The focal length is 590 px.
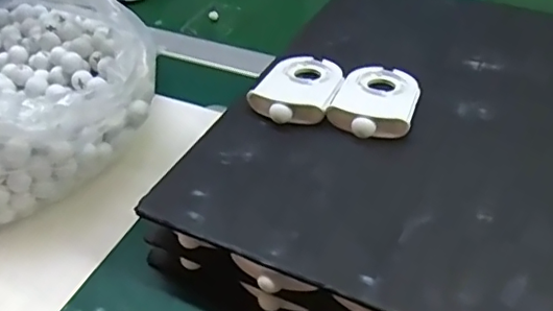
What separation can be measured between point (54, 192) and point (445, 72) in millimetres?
316

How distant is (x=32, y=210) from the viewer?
0.433 metres

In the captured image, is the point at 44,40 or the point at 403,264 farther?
the point at 44,40

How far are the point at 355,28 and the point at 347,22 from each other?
0.012 m

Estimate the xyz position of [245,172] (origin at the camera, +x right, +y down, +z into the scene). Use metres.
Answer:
(-0.021, 0.012, 0.393)

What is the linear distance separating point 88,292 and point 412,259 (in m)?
0.213

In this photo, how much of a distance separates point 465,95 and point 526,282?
0.177m

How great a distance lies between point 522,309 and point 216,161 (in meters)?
0.209

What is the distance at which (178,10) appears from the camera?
0.754 meters

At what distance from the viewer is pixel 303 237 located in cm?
34.7

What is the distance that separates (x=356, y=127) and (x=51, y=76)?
24.1cm

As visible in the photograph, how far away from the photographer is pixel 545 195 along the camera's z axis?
36.6 cm

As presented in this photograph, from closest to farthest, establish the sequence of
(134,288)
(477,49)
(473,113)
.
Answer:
(134,288), (473,113), (477,49)

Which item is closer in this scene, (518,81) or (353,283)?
(353,283)

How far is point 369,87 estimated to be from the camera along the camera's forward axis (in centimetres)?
44.6

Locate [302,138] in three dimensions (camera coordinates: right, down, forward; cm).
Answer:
(1.8, -1.2, 42.2)

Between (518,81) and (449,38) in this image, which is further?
(449,38)

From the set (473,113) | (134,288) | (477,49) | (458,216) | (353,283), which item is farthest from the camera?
(477,49)

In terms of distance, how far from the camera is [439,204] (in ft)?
1.193

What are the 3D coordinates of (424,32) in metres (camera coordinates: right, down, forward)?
(0.131, -0.109, 0.521)

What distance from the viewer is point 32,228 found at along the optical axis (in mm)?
434

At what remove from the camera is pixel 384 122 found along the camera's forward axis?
1.338ft

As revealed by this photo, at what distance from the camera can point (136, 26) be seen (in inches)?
17.18
